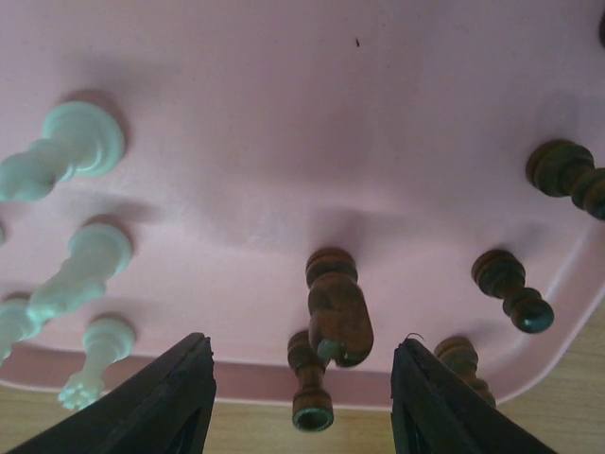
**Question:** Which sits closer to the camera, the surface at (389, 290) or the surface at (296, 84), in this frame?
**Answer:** The surface at (296, 84).

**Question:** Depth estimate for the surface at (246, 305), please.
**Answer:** 13.3 cm from the camera.

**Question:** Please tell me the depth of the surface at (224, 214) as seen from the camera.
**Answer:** About 11.4 cm from the camera.

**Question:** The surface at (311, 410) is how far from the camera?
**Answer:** Estimated at 11.5 cm.

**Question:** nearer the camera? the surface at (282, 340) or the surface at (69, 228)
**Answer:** The surface at (69, 228) is nearer.

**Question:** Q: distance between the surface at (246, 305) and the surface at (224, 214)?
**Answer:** I'd say 3.7 cm.

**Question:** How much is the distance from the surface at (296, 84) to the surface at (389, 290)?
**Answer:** The distance is about 7.7 cm.

